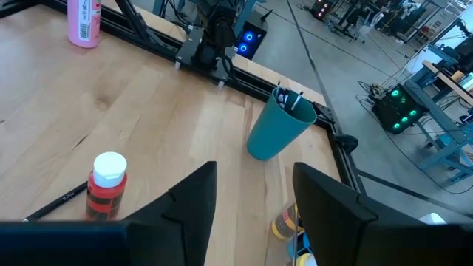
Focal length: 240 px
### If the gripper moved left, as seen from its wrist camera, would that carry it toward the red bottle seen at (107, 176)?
yes

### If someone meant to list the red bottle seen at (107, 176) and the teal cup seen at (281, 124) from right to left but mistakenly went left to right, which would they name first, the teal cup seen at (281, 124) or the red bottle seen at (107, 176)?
the red bottle

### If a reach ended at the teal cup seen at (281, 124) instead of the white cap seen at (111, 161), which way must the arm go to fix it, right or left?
left

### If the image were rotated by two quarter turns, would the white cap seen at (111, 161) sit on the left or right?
right

